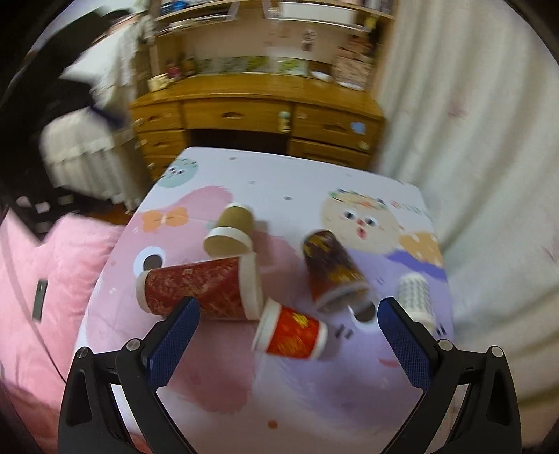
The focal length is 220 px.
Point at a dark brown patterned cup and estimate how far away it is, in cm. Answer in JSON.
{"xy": [332, 271], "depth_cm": 26.7}
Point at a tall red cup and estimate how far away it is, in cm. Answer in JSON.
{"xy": [199, 290], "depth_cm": 23.3}
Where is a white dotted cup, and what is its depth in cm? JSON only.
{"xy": [416, 297], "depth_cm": 26.9}
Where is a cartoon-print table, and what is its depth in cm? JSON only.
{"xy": [245, 377], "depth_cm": 24.2}
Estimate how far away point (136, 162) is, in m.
1.060
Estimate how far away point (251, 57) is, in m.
0.965
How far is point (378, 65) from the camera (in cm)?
74.9
